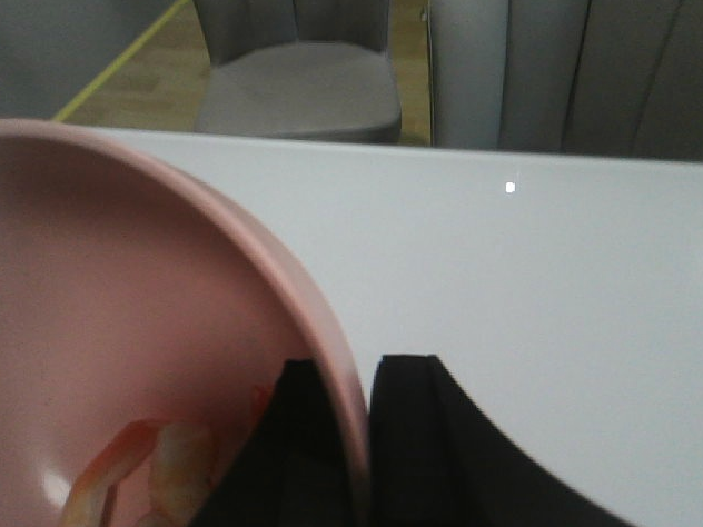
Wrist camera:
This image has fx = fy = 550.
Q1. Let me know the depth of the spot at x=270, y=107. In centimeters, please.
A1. Close to 122.7 cm.

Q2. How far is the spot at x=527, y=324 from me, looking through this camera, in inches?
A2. Roughly 15.7 in.

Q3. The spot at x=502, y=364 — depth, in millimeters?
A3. Estimated at 378 mm.

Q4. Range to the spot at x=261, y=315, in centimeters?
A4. It's 13.2 cm away.

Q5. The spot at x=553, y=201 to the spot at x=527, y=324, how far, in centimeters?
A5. Best guess: 14.1 cm.

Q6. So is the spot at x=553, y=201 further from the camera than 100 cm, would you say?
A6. No.

